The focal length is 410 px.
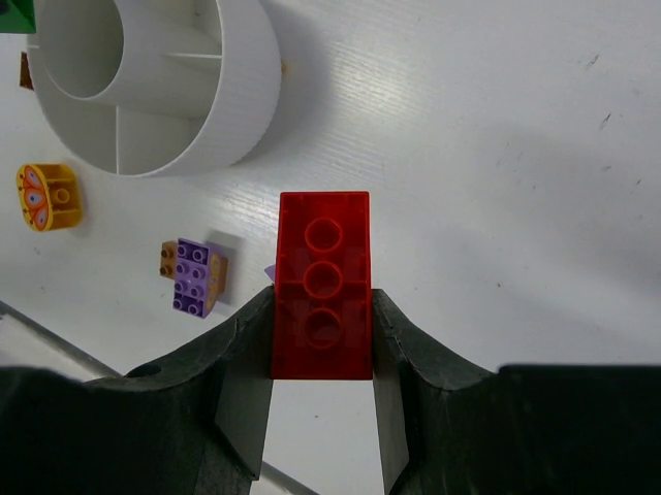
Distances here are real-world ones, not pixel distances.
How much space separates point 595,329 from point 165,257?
0.341 metres

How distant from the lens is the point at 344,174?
0.305m

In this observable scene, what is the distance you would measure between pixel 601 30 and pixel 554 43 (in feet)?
0.084

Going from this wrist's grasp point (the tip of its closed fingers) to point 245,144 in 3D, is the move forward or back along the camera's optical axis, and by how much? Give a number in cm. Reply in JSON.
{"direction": "forward", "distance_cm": 13.4}

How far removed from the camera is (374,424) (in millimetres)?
336

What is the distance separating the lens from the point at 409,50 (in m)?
0.275

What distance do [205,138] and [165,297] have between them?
0.664ft

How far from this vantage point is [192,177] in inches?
13.71

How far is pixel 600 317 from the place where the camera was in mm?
268

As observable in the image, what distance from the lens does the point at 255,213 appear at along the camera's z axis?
0.335 m

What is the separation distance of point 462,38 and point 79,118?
0.878 feet

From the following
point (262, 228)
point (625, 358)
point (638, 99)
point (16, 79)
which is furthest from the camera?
point (16, 79)

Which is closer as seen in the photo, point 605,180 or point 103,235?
point 605,180

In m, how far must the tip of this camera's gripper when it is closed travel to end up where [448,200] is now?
0.167

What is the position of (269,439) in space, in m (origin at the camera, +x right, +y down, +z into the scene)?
(-0.065, 0.181, 0.374)

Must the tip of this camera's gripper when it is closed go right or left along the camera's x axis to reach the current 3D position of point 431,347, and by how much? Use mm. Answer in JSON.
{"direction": "right", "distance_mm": 26}

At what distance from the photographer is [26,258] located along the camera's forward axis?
433 millimetres

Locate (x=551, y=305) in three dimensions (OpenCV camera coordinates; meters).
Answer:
(0.146, 0.041, 0.276)

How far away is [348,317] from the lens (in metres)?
0.130

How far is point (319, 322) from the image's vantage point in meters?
0.130

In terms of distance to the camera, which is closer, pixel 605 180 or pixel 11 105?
pixel 605 180

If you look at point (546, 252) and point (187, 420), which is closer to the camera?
point (187, 420)

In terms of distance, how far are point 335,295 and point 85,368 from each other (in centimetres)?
42.1

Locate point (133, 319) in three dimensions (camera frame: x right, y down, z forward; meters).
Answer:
(-0.204, 0.073, 0.400)

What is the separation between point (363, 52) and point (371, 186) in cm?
9.4

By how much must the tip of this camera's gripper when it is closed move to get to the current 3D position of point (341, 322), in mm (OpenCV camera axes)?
(6, 6, -20)

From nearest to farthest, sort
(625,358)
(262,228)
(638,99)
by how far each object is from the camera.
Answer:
(638,99), (625,358), (262,228)
